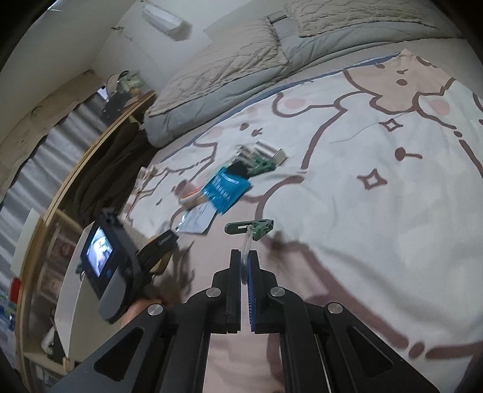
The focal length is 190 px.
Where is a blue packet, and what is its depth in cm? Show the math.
Pixel: (223, 190)
Edges: (211, 202), (236, 176)
Size in the image = √((236 − 211)² + (202 − 176)²) = 36 px
Actual size ≈ 5.7 cm
Distance from the camera = focal length × actual size ÷ size in the image = 190 × 5.7 ÷ 36 = 30.1 cm
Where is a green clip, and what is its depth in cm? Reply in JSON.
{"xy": [262, 227], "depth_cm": 16.0}
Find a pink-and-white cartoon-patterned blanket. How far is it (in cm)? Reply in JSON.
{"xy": [373, 202], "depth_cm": 14.2}
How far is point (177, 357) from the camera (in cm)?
4.2
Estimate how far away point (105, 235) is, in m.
0.18
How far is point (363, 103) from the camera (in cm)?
22.1
